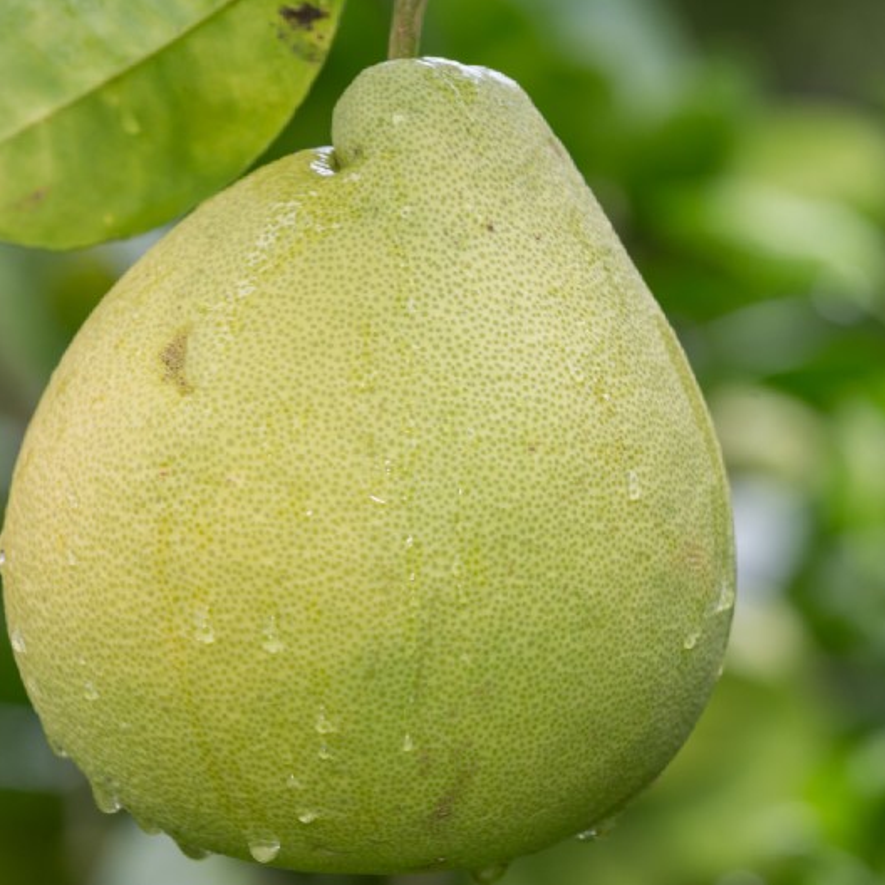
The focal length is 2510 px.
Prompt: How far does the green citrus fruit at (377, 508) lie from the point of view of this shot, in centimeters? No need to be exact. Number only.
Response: 46

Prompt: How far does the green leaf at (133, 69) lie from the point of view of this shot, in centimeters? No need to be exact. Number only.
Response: 52

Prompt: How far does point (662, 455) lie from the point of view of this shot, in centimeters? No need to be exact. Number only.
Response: 49

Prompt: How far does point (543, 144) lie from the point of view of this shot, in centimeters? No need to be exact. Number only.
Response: 52

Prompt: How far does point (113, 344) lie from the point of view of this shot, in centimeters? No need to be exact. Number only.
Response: 50

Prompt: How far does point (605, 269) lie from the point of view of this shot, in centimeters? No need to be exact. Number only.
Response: 50

